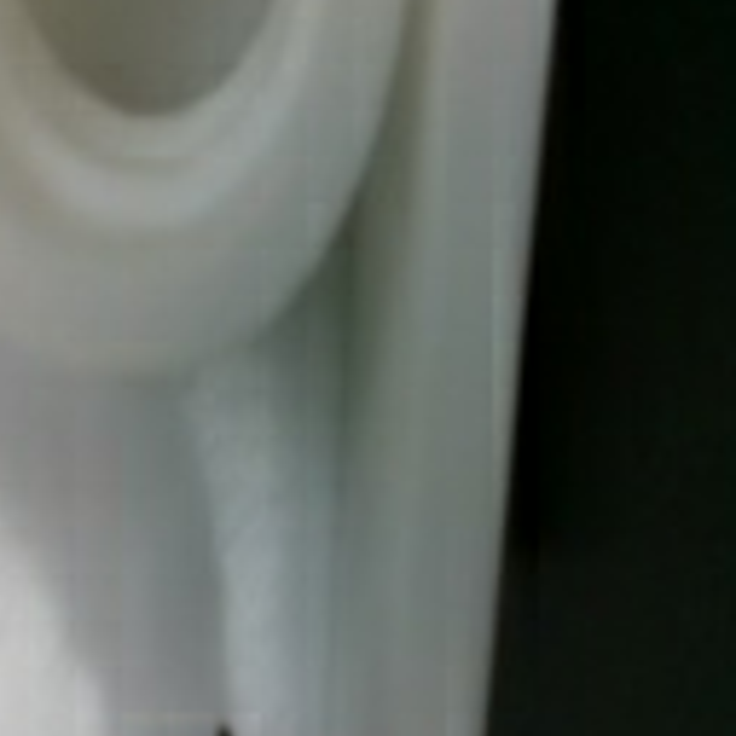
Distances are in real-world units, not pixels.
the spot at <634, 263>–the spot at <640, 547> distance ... 2.0 cm
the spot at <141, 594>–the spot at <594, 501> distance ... 5.1 cm
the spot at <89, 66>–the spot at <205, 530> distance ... 3.0 cm
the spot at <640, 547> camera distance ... 10.8 cm
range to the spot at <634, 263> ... 10.1 cm
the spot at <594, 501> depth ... 10.6 cm
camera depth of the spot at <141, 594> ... 9.8 cm
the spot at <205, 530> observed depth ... 9.8 cm
